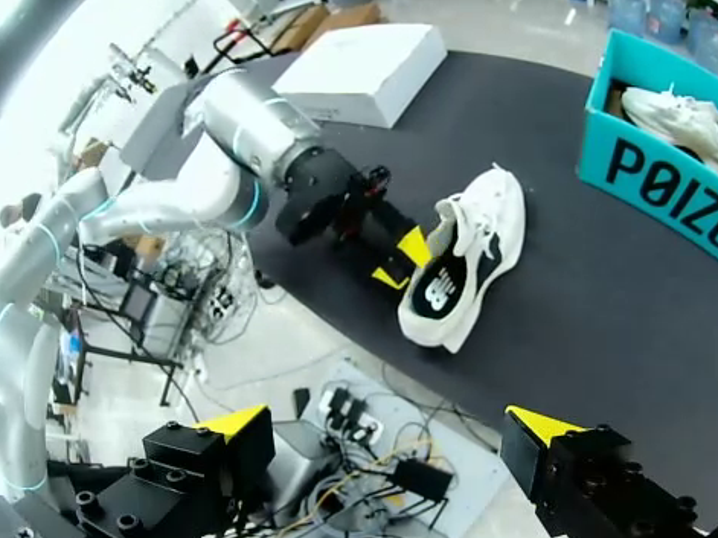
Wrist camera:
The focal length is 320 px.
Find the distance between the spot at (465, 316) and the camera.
0.391 m
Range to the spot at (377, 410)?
1.092 m
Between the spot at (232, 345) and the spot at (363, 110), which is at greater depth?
the spot at (232, 345)
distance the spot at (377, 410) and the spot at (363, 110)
0.970 m
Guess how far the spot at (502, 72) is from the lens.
0.569 m
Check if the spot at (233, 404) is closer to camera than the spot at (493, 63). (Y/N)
N
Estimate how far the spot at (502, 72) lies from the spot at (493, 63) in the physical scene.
0.046 m
